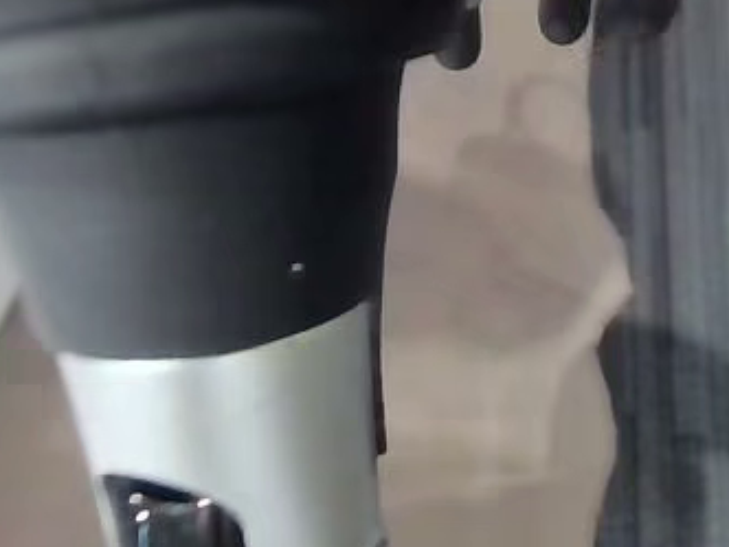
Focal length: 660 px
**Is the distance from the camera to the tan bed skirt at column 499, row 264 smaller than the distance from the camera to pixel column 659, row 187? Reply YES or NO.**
YES.

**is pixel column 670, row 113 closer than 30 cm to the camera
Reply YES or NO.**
NO.

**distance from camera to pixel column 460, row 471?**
About 32.4 cm from the camera.

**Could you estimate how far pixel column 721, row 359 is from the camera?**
Depth: 59.9 cm.

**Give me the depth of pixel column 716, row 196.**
About 62.6 cm from the camera.

